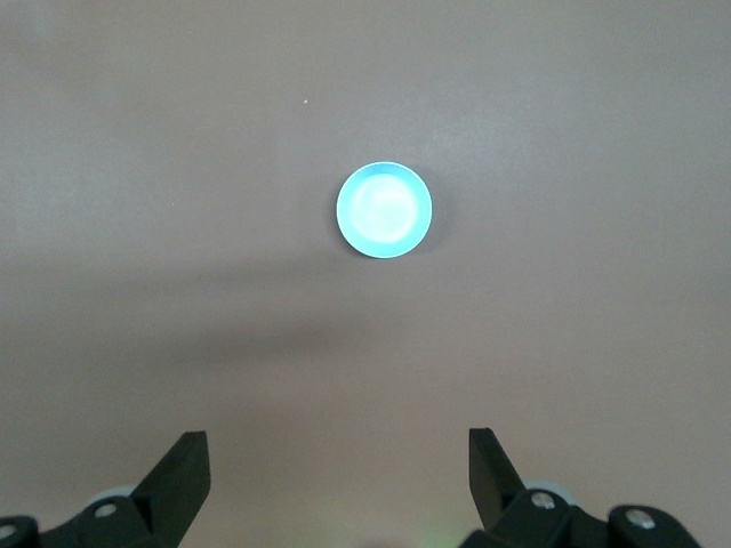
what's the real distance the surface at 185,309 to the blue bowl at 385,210 about 31.5 centimetres
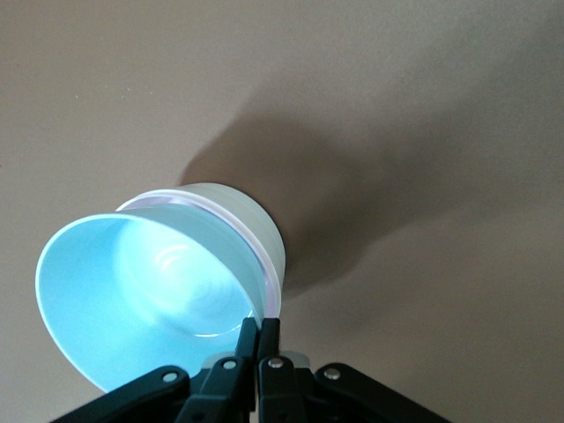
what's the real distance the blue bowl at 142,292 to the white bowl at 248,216 about 8.2 centimetres
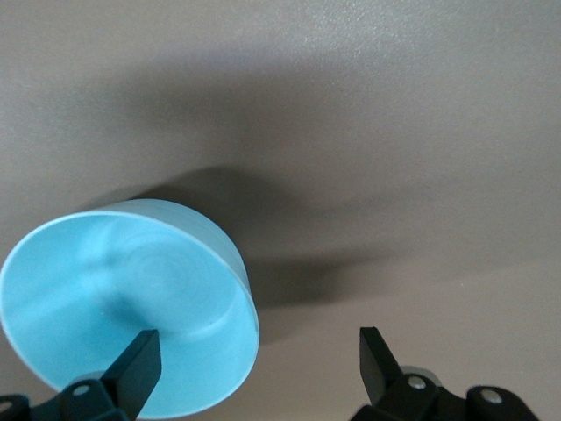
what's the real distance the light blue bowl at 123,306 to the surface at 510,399 about 19.8 centimetres
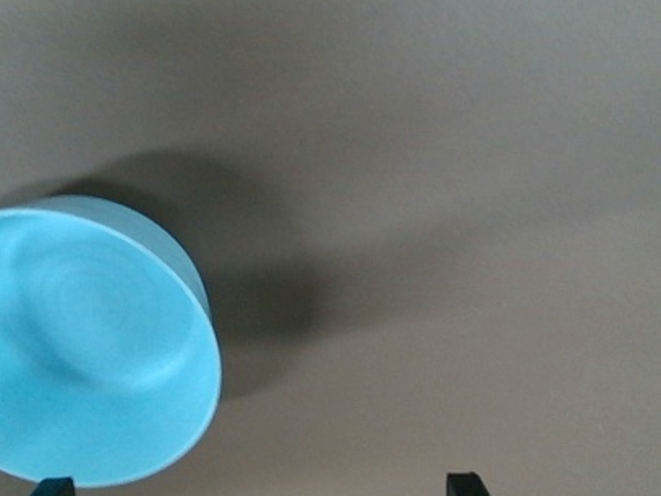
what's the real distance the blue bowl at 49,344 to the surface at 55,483 about 15.0 centimetres
